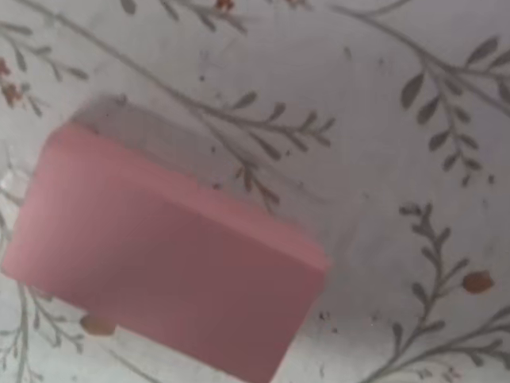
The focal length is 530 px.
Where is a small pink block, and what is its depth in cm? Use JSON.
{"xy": [131, 242], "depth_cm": 10.2}
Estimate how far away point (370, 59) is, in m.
0.11
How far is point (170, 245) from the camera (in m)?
0.10
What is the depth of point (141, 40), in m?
0.11
